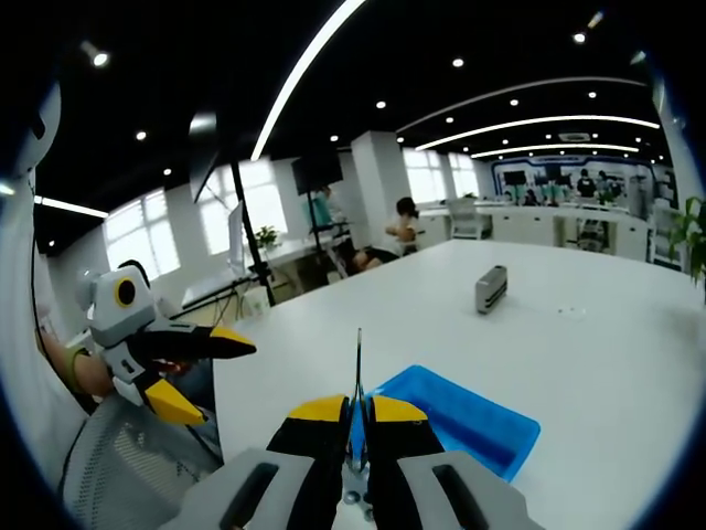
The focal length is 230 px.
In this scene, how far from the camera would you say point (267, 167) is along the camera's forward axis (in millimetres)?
3944

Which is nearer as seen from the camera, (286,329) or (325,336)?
(325,336)

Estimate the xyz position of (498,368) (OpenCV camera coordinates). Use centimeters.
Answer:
(20.1, 11.9, 27.0)

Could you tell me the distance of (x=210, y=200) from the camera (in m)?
3.516

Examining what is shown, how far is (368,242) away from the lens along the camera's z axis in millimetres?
4935

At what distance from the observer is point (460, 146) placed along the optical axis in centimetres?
510.7

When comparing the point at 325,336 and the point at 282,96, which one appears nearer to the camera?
the point at 325,336

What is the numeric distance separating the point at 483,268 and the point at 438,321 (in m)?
0.348

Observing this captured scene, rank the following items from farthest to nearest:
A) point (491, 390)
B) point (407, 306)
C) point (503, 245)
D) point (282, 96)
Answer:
point (282, 96)
point (503, 245)
point (407, 306)
point (491, 390)

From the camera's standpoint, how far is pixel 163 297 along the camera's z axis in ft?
10.747

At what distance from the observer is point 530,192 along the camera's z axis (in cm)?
413.0

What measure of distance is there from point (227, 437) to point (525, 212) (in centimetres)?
283.1

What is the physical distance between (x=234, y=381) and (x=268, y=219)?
14.027 ft

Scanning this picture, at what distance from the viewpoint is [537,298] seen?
1.324 feet

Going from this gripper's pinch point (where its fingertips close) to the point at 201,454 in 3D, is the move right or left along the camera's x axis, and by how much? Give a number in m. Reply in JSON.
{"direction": "left", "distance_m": 0.193}

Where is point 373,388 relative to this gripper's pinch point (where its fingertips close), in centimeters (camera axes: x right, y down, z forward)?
(2.1, 8.4, 17.8)

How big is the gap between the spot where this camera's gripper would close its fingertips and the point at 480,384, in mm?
217

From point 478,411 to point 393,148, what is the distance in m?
4.547

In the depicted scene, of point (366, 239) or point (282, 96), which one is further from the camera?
point (366, 239)

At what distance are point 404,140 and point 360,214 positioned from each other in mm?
2201

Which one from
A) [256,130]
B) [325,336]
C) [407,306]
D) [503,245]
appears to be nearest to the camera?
[325,336]

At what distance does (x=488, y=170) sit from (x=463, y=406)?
7.363m

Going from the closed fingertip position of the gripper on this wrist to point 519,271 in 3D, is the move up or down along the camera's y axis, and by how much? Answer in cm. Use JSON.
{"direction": "up", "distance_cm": 10.0}

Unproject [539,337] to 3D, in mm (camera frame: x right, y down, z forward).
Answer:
(307, 89, 292)

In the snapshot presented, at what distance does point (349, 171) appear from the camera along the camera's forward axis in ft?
15.054

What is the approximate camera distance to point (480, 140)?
4595mm

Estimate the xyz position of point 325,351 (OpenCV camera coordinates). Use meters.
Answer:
(-0.055, 0.125, 0.418)
